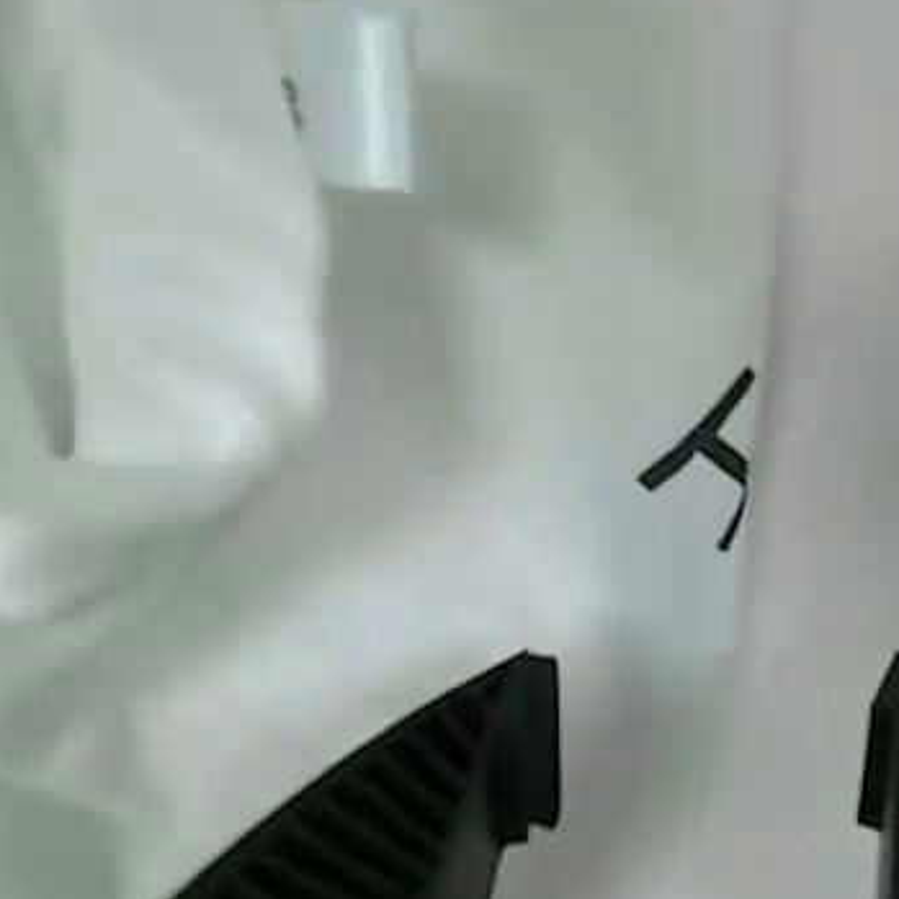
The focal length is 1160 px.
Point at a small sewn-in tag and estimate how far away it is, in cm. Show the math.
Pixel: (356, 94)
Edge pixels: (288, 95), (412, 92)
Apparent size = sqrt((412 - 288)^2 + (95 - 92)^2) = 124 px
Physical size: about 1.3 cm
Depth = focal length * physical size / apparent size = 1160 * 1.3 / 124 = 12.2 cm
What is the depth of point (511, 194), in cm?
13.2
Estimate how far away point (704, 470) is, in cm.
15.5
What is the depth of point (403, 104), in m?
0.125
